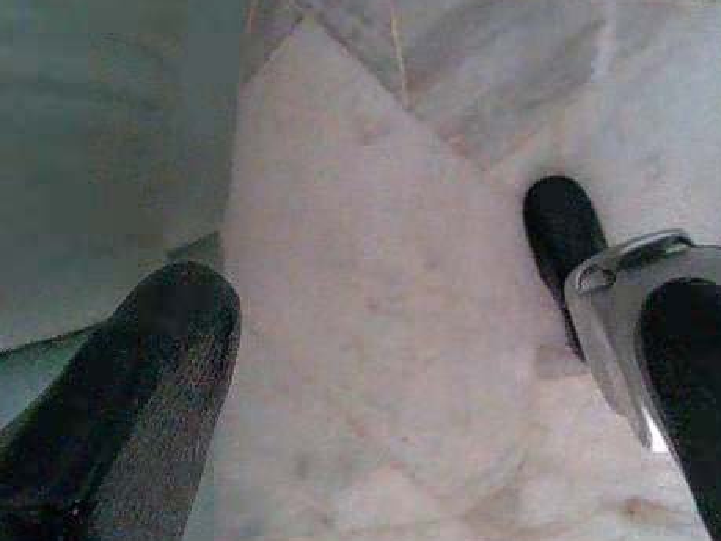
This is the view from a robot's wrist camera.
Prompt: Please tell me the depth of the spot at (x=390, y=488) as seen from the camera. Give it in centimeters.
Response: About 71.6 centimeters.

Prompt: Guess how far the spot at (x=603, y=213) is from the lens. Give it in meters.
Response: About 0.615 meters.

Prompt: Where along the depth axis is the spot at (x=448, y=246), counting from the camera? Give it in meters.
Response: About 0.650 meters.

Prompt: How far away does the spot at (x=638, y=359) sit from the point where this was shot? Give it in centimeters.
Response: About 10.5 centimeters.

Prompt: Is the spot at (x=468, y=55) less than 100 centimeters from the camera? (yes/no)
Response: Yes.

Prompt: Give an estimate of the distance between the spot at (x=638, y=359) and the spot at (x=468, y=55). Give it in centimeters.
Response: About 55.6 centimeters.

